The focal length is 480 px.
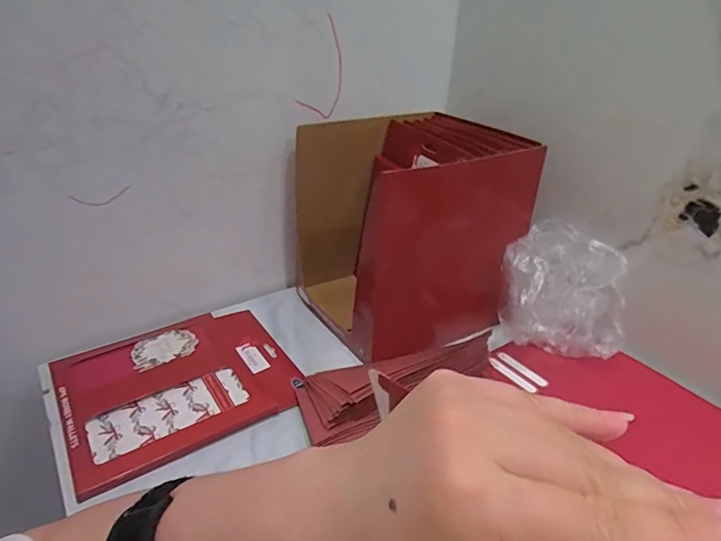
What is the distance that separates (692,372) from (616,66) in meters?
0.35

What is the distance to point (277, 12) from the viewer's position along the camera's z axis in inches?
21.66

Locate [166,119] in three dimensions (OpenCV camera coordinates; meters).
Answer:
(-0.215, -0.167, 0.537)

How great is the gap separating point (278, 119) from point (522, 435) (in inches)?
20.18

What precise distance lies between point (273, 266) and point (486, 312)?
30.2cm

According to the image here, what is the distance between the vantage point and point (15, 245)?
20.02 inches

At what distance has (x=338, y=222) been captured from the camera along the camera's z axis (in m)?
0.69

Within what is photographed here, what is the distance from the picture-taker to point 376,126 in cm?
65.5

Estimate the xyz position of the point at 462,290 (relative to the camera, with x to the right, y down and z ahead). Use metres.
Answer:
(0.139, 0.027, 0.656)

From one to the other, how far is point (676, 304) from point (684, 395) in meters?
0.10

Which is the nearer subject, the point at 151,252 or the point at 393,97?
the point at 151,252

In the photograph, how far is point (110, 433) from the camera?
45.5cm

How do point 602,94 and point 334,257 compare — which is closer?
point 602,94

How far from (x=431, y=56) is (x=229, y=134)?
1.232ft

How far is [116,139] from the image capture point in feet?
1.70

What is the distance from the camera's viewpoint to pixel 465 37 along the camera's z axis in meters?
0.68

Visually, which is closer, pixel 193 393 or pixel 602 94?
pixel 193 393

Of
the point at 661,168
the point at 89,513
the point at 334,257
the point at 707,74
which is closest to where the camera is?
the point at 89,513

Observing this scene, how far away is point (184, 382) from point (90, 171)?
0.810 ft

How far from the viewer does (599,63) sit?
0.55 meters

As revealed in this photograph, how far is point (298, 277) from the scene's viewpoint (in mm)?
700

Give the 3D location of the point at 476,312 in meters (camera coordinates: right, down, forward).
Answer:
(0.161, 0.059, 0.673)

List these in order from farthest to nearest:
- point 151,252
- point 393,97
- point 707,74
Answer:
point 393,97, point 151,252, point 707,74
